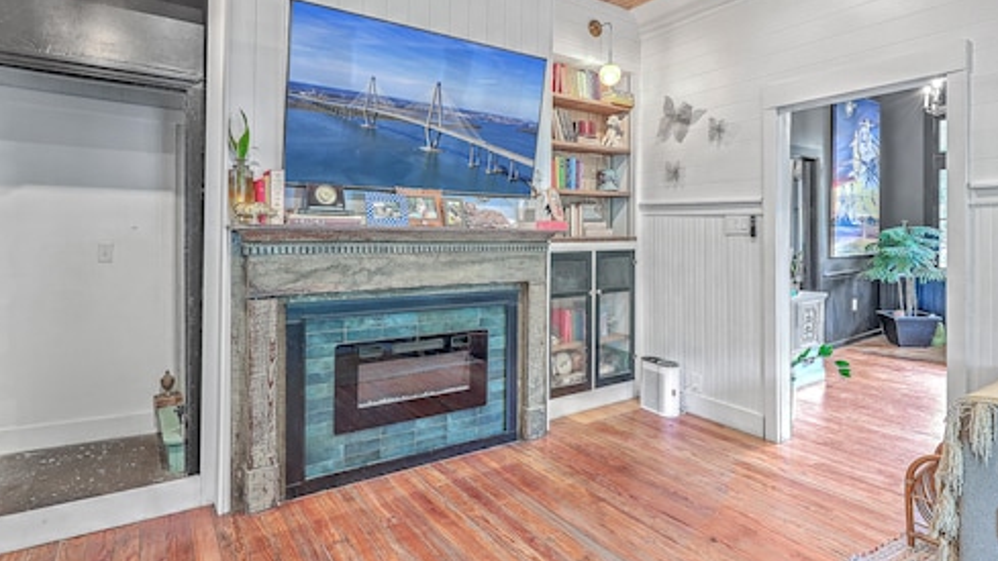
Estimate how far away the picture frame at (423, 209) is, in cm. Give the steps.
Edges: (396, 192), (442, 192)
True size ~ 26.2 cm
Size in the image = 442 - 396 = 46 px
Focal length ~ 560 px
Depth = focal length * true size / size in the image = 560 * 26.2 / 46 = 319.0 cm
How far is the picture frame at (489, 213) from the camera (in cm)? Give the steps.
Edges: (463, 209), (516, 209)
True size ~ 32.8 cm
Size in the image = 516 - 463 = 53 px
Depth = focal length * true size / size in the image = 560 * 32.8 / 53 = 346.6 cm
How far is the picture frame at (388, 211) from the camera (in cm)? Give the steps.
Edges: (364, 209), (407, 209)
True size ~ 23.3 cm
Size in the image = 407 - 364 = 43 px
Depth = focal length * true size / size in the image = 560 * 23.3 / 43 = 303.4 cm
